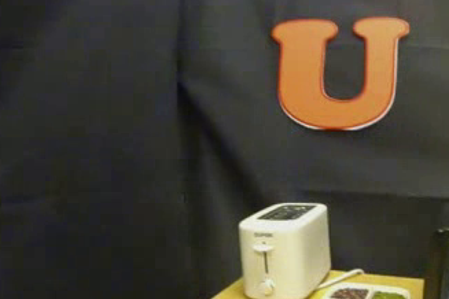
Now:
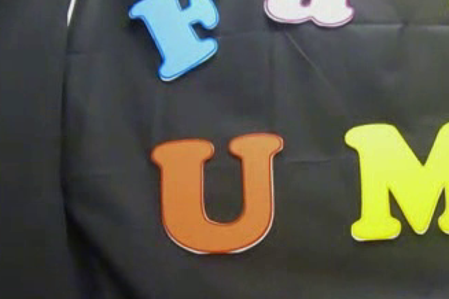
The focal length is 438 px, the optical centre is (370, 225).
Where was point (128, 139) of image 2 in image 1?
[248, 18]
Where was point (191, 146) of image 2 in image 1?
[314, 25]
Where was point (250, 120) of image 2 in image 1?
[376, 5]
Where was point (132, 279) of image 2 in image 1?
[239, 151]
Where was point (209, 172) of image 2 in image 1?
[331, 50]
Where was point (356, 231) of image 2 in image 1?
out of view
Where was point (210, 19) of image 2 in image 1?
out of view
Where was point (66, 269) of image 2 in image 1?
[170, 143]
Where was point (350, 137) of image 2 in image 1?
out of view
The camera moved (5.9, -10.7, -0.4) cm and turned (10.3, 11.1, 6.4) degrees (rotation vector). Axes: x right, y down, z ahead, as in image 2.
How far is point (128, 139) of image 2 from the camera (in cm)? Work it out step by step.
Same point in image 1: (248, 18)
Lens distortion: too large to triangulate
Depth ≈ 87.7 cm
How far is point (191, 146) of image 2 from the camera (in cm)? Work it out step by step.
Same point in image 1: (314, 25)
Lens distortion: too large to triangulate
Depth ≈ 90.7 cm
